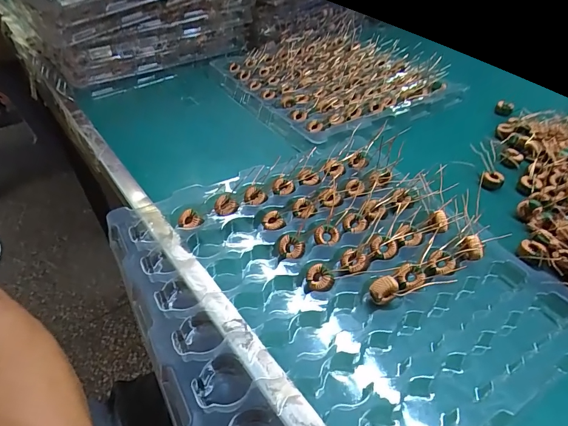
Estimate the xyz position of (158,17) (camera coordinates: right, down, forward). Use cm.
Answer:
(-18.2, -28.3, 53.1)

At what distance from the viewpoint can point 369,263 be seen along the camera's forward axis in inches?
11.84

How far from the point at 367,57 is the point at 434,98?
0.152 metres

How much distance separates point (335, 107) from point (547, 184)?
261 mm

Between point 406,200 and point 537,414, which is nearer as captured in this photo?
point 537,414

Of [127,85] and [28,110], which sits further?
[28,110]

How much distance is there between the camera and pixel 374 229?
0.325 m

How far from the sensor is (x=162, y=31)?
1.882 ft

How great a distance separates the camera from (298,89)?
0.540 meters

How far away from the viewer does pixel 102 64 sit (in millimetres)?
546

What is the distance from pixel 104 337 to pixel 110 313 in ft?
0.233

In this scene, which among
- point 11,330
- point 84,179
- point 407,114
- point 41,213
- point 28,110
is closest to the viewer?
point 11,330

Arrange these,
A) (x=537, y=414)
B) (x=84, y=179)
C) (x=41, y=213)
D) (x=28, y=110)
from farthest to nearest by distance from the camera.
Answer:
(x=41, y=213) > (x=28, y=110) > (x=84, y=179) > (x=537, y=414)

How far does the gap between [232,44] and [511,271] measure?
0.574 meters

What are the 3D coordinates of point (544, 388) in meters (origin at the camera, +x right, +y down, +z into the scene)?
(0.171, 0.115, 0.241)

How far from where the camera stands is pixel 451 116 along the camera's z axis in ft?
1.756

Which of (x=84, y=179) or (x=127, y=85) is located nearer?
(x=127, y=85)

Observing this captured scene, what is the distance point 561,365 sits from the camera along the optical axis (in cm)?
24.6

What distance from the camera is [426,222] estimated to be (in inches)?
13.20

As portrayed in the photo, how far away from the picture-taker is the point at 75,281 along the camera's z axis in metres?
1.181

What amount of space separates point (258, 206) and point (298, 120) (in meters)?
0.184

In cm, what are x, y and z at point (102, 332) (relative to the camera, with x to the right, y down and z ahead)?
(-51.6, 33.9, 104.3)
